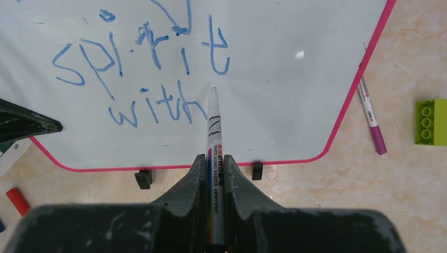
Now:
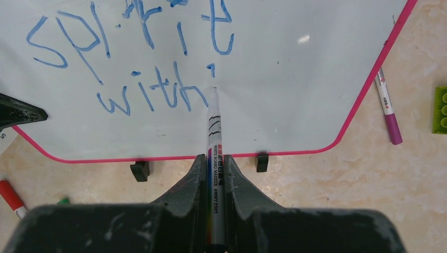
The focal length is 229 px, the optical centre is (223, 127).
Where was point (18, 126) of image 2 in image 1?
[35, 137]
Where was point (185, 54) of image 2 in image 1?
[187, 74]
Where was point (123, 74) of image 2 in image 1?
[132, 90]
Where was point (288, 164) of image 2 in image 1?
[282, 173]
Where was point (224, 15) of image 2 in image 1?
[221, 42]
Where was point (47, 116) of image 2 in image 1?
[62, 127]
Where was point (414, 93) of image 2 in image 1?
[396, 107]
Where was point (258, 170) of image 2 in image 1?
[253, 178]
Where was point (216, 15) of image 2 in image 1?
[214, 42]
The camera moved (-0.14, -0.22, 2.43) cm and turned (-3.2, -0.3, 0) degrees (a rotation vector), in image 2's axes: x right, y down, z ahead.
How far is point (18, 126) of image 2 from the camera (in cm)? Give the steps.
Same point in image 1: (35, 137)
Lens distortion: small
Without the rotation = (35, 137) rotated by (3.2, 0.3, 0) degrees = (37, 124)
Parallax in x = 37 - 18 = 19 px
Pixels from centre = 37 - 223 = -186 px
Depth = (focal length * move right - pixels from centre * move ahead) / parallax = (229 * (-0.14) - (-186) * 2.43) / 19 = (-32.06 - (-451.98)) / 19 = 419.92 / 19 = 22.1 cm
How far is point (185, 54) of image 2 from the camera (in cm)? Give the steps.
Same point in image 1: (187, 74)
Lens distortion: small
Without the rotation = (187, 74) rotated by (3.2, 0.3, 0) degrees = (188, 60)
Parallax in y = 60 - 54 = 6 px, too small to triangulate
Estimated depth ≈ 17.1 cm
